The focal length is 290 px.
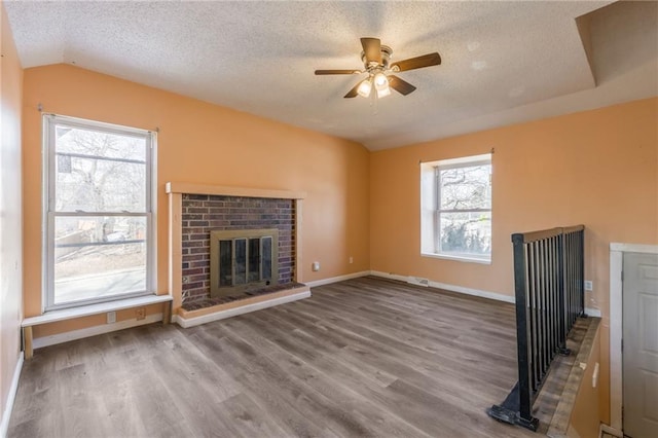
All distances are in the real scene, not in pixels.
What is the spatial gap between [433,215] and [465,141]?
1311 mm

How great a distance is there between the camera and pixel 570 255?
2.83 metres

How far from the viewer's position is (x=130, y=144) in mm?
3164

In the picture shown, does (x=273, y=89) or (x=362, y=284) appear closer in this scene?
(x=273, y=89)

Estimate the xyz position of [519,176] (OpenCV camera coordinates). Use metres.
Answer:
(2.56, -0.57, 3.90)

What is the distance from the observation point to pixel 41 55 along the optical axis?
2420mm

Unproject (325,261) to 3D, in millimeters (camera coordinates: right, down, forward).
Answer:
(-62, 733, 4988)

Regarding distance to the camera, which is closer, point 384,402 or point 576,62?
point 384,402

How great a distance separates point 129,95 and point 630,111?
536cm

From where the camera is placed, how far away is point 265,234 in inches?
161

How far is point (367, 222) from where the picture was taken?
5738 mm

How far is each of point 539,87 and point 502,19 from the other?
4.88ft

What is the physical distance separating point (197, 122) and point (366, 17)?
2.41 m

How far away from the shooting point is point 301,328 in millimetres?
3059

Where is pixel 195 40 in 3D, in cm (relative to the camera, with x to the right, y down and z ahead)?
(-107, -143, 232)

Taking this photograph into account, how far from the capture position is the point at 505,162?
403 centimetres

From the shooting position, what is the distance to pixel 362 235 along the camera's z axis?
562cm

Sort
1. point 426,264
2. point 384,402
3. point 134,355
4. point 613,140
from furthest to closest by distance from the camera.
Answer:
point 426,264, point 613,140, point 134,355, point 384,402

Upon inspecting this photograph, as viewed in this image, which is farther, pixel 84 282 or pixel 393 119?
pixel 393 119

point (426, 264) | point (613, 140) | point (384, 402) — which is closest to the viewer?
point (384, 402)

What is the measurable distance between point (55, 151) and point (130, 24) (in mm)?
1489

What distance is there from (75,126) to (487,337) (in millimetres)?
4501

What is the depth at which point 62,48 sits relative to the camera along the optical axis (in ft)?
7.92
